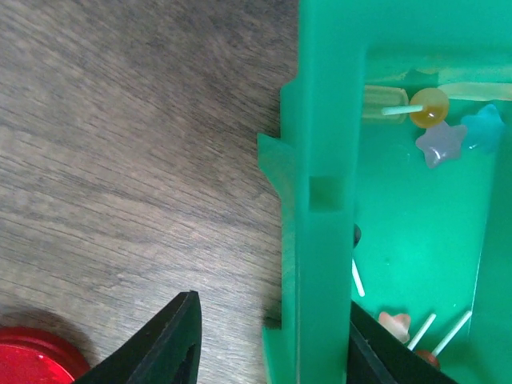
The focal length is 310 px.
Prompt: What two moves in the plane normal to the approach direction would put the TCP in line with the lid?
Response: Go 9.6 centimetres to the left and 4.6 centimetres down.

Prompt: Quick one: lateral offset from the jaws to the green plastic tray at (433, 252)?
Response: That's 8.4 centimetres to the right.

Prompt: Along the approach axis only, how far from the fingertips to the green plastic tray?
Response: Still 5.4 centimetres.

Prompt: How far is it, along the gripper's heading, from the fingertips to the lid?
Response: About 1.9 centimetres along the axis.

